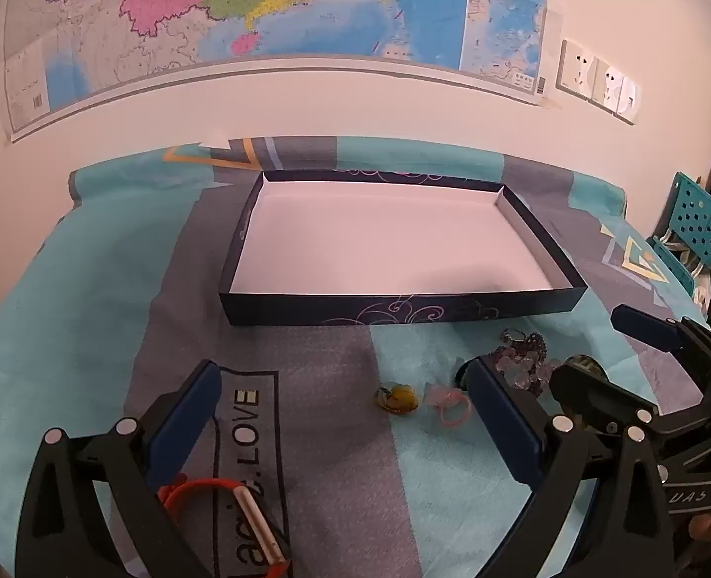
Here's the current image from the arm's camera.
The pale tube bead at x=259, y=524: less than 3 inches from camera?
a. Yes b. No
b.
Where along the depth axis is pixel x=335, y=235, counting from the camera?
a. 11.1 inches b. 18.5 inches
a.
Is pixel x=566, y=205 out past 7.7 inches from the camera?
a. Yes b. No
a.
